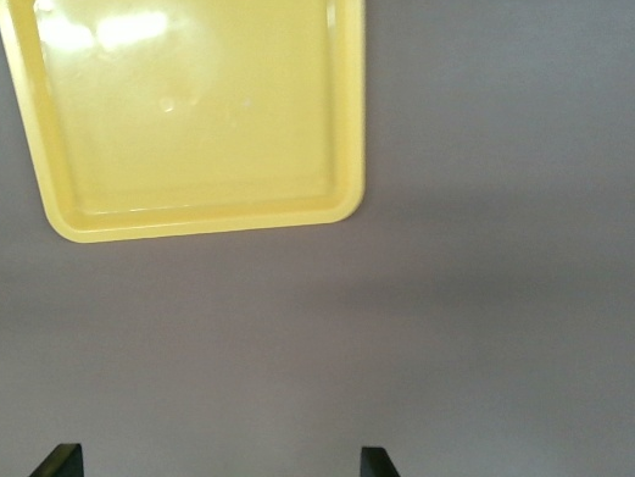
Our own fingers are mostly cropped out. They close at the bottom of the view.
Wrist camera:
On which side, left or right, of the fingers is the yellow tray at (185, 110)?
left

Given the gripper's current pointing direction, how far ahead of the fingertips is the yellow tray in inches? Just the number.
13.6

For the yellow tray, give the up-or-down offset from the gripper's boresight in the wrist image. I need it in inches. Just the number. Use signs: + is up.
7.9

